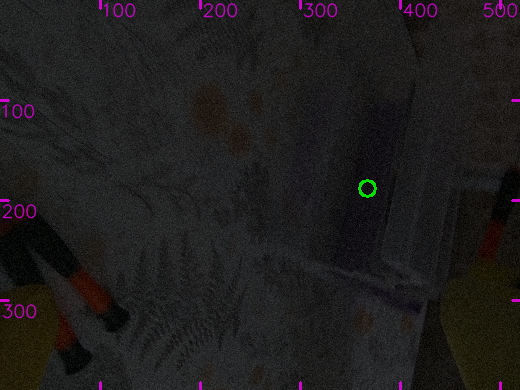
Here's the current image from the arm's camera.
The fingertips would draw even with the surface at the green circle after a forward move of 34.5 centimeters.
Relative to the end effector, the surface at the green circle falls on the right.
